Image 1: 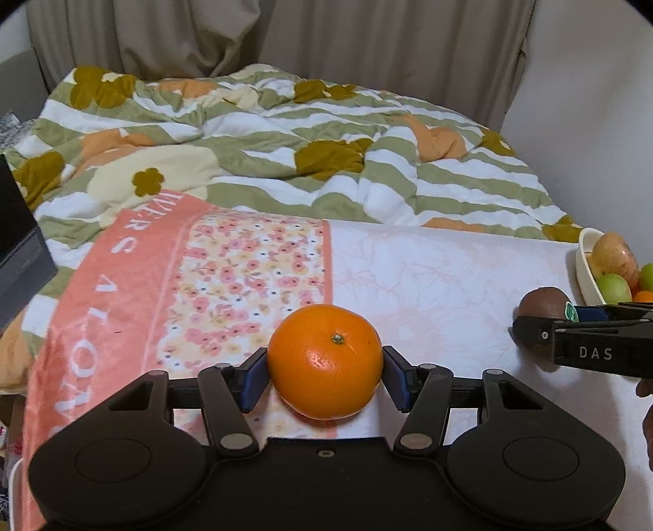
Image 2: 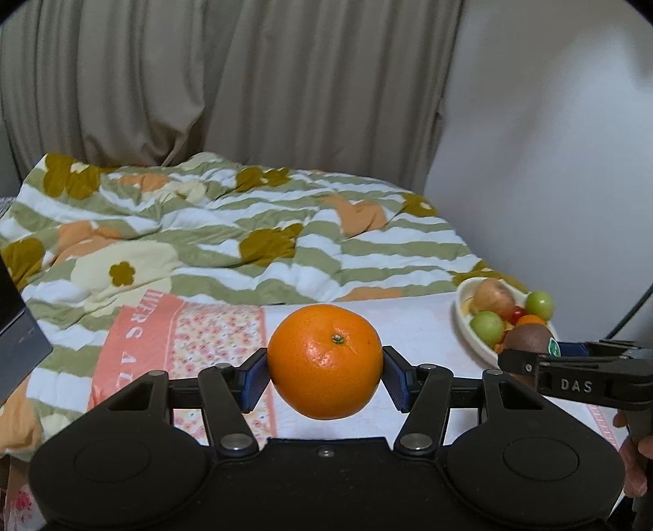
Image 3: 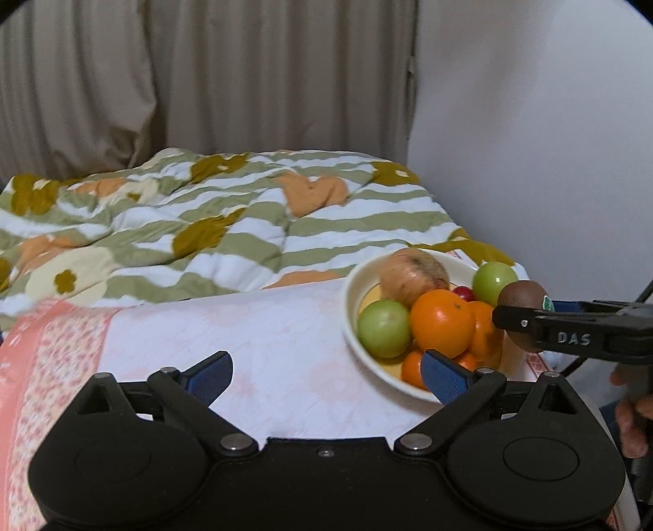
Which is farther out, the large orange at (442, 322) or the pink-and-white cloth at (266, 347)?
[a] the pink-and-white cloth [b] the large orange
a
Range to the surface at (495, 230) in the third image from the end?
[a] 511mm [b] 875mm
a
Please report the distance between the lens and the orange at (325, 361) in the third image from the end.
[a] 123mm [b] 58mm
a
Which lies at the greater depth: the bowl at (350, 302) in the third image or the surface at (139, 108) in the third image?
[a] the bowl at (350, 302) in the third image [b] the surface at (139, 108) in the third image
b
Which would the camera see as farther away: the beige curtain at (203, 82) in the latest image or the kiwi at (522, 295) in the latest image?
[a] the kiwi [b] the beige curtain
b
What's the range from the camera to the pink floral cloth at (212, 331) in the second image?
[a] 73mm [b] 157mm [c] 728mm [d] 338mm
d
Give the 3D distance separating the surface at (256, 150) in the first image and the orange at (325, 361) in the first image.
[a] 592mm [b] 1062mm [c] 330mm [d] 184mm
a
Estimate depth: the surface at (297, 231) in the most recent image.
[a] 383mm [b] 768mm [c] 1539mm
b
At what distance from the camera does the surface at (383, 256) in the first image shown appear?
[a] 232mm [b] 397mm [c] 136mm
a
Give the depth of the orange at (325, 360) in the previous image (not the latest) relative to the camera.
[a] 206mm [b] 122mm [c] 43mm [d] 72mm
b
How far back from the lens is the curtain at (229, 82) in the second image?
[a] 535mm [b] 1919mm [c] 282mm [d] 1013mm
d
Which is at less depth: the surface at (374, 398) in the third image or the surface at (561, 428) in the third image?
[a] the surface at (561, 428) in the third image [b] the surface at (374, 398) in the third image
a
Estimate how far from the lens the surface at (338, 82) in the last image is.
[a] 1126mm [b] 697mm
a
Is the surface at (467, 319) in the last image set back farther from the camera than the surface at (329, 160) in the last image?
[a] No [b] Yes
a
